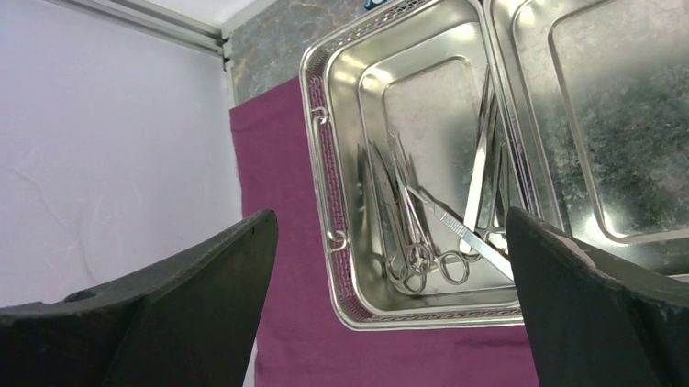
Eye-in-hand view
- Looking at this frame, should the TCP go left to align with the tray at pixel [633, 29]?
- no
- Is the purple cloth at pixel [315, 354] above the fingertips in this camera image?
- no
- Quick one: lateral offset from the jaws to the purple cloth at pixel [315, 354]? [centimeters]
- left: 8.3 cm
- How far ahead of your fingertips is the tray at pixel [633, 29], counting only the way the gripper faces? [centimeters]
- about 16.9 cm
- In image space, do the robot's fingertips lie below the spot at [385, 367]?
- no
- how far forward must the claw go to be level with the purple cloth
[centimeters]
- about 3.4 cm
